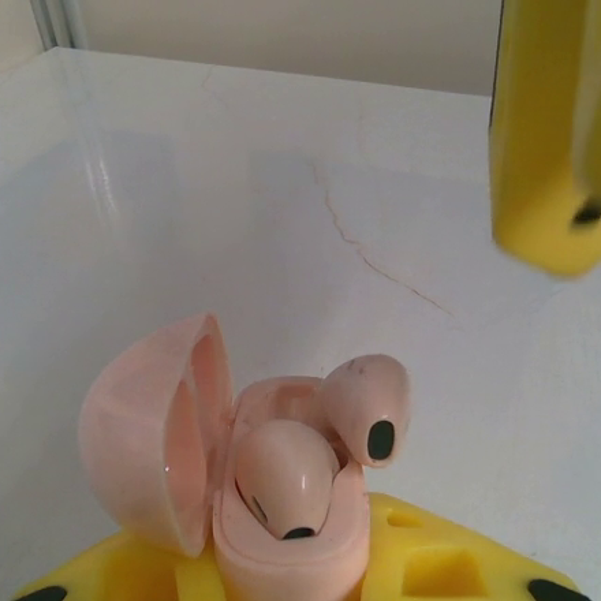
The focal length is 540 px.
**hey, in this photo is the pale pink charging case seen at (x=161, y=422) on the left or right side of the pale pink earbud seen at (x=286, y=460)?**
left

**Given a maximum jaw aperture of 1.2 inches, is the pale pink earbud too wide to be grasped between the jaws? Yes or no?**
no

